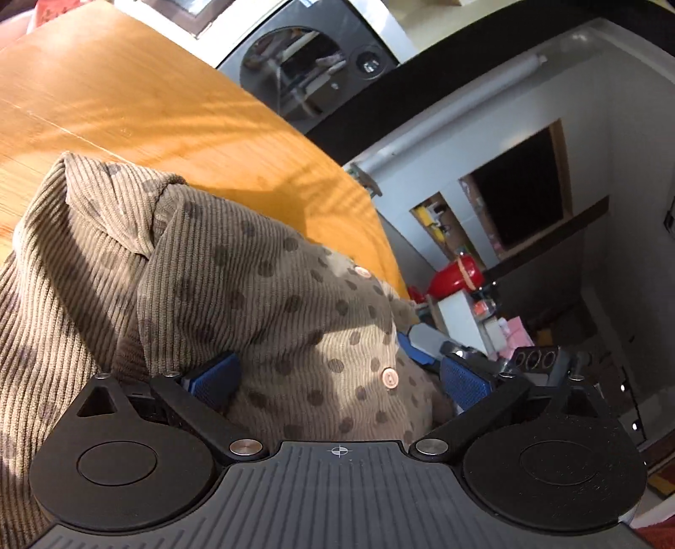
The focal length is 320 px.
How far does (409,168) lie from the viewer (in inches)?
91.77

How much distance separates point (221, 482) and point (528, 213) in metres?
3.684

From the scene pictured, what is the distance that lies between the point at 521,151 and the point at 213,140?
9.359 ft

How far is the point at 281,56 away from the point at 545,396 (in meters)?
1.573

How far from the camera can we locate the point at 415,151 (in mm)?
2210

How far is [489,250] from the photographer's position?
3.407 meters

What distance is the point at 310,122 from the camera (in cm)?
151.1

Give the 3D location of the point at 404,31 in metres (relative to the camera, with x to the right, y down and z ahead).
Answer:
(0.428, -1.593, 1.538)

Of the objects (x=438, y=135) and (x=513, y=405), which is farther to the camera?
(x=438, y=135)

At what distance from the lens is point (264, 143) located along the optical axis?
1.298 ft

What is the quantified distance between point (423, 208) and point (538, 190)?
131.7 centimetres

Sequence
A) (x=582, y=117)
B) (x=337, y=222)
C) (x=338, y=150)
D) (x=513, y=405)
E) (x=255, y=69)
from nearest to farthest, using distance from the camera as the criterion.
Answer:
(x=513, y=405), (x=337, y=222), (x=255, y=69), (x=338, y=150), (x=582, y=117)

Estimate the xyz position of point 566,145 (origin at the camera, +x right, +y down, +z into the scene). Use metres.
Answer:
(2.193, -1.281, 2.247)

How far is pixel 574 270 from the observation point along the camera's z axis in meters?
4.042

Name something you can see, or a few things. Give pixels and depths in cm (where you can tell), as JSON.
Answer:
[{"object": "orange wooden table", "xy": [127, 110], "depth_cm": 19.6}, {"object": "brown corduroy garment", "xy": [262, 287]}]

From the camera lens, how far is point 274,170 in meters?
0.379

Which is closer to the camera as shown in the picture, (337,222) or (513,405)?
(513,405)

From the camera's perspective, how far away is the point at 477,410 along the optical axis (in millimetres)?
74
